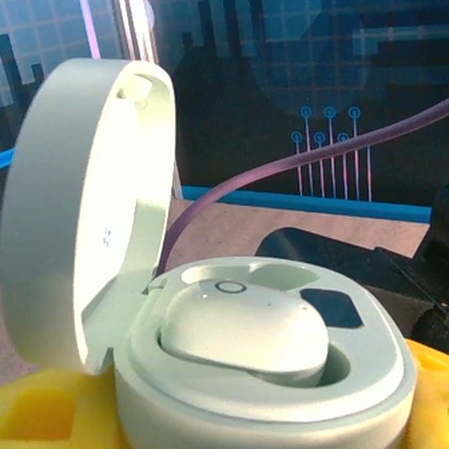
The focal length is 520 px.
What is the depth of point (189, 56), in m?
0.823
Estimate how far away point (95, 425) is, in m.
0.060
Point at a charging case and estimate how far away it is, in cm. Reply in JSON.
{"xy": [217, 432], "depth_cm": 5.2}
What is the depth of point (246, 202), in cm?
84.3
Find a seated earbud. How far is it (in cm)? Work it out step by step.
Location: (258, 329)
Endpoints: (168, 307), (328, 350)
Span in pixels = sqrt((328 - 168)**2 + (350 - 307)**2) = 166 px
Actual span ~ 2.1 cm
Depth = focal length * actual span / span in pixels = 520 * 2.1 / 166 = 6.6 cm
